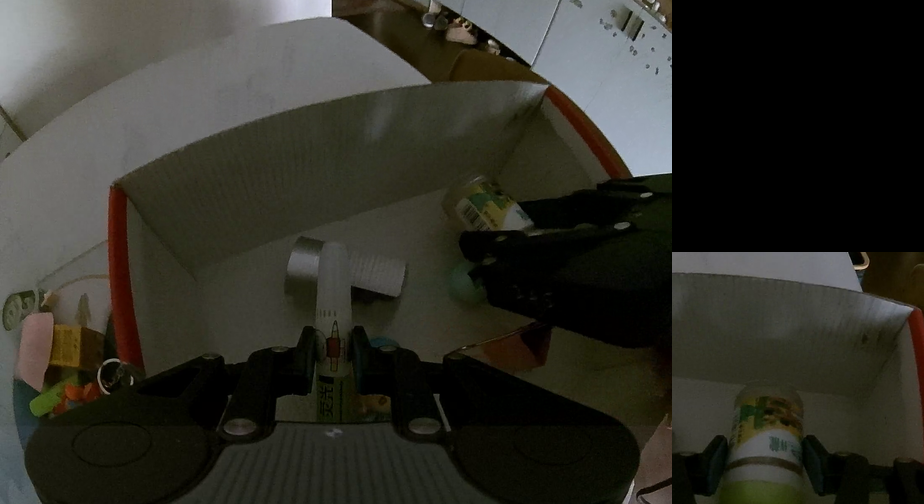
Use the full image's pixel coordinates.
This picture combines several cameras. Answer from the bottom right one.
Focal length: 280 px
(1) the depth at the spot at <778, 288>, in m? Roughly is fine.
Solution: The camera is 0.13 metres from the spot at <778, 288>.
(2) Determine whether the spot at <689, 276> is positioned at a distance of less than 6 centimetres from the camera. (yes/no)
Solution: No.
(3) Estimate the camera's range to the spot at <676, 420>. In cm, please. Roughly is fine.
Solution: Estimated at 19 centimetres.
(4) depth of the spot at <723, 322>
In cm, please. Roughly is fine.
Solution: Somewhere near 16 centimetres.
